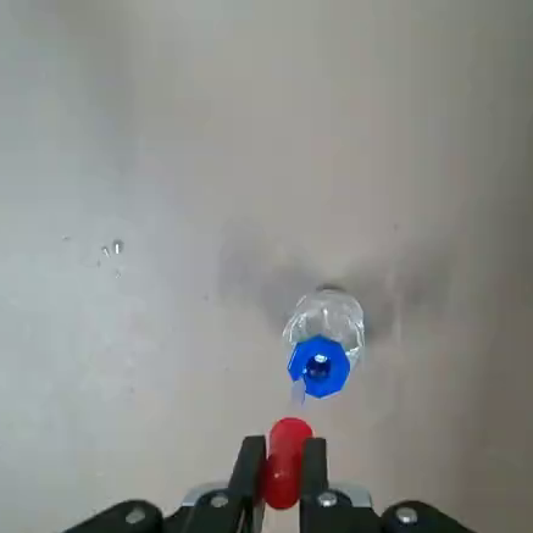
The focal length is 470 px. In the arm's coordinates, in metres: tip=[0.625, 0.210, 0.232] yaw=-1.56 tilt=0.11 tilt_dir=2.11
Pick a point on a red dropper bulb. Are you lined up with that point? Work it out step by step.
Red dropper bulb: at (286, 456)
Going straight down, the gripper lands at: (286, 460)
Offset right in the image ≈ 0.001 m
Offset up in the image ≈ 0.007 m
Image right, in the arm's axes = (cos(yaw), sin(yaw)) = (cos(-1.56), sin(-1.56)) = (0.011, -1.000)
Image up, in the arm's axes = (-sin(yaw), cos(yaw)) = (1.000, 0.011)
Move = offset right * image right + offset up * image up = 0.001 * (0.011, -1.000) + 0.007 * (1.000, 0.011) = (0.007, -0.001) m
Goal = tip + move = (0.625, 0.210) + (0.007, -0.001) = (0.632, 0.209) m
Distance to move = sqrt(0.007^2 + (-0.001)^2) = 0.007 m
Lined up (within 0.02 m)? 0.007 < 0.02, so yes
